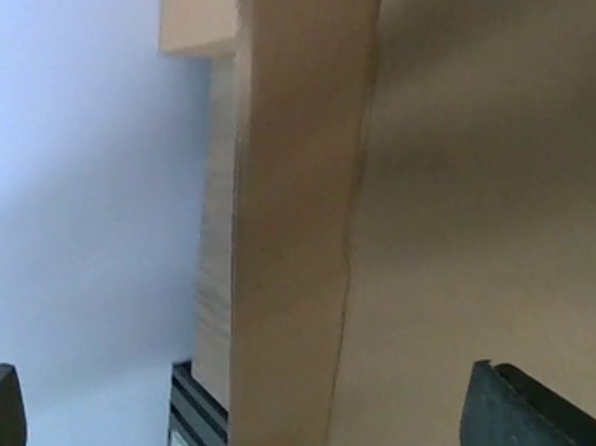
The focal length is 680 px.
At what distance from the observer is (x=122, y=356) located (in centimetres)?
70.4

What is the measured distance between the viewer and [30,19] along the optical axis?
2.002ft

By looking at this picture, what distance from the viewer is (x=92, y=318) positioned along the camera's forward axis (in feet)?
2.240

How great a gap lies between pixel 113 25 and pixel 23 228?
0.219 metres

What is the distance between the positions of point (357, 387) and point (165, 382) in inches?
23.14

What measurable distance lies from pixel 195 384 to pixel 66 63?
0.336 metres

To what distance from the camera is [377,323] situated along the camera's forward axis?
0.551 feet

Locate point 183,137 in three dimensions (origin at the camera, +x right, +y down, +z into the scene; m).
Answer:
(-0.121, -0.089, 0.700)

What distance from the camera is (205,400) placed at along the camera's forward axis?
2.088 feet

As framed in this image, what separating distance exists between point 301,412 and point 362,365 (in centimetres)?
2.1

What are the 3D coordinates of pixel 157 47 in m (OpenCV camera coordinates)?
(-0.144, -0.180, 0.674)

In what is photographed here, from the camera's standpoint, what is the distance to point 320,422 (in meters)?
0.186

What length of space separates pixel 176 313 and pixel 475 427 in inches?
25.53

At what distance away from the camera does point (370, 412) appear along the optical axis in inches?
7.19

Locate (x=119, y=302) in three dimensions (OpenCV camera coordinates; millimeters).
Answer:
(-185, 82, 693)

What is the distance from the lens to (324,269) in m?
0.158

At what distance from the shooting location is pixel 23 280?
0.643m
